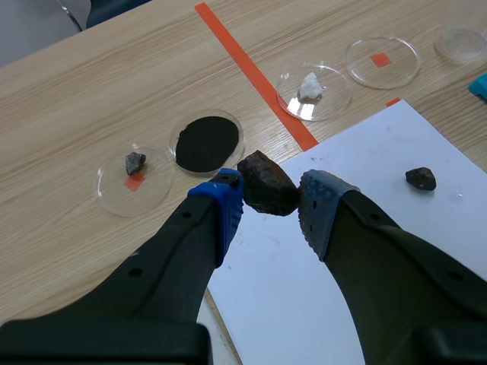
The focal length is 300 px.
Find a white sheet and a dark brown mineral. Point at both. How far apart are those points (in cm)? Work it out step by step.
White sheet: at (380, 198), depth ≈ 30.5 cm
Dark brown mineral: at (266, 185), depth ≈ 14.6 cm
Offset in the image plane ≈ 12.8 cm
Depth offset = 30.5 - 14.6 = 15.9 cm
Total distance = sqrt(offset in the image plane^2 + depth offset^2) = sqrt(12.8^2 + 15.9^2) = 20.4 cm
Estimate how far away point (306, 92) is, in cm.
36.2
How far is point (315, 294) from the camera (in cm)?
27.2
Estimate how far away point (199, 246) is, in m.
0.105
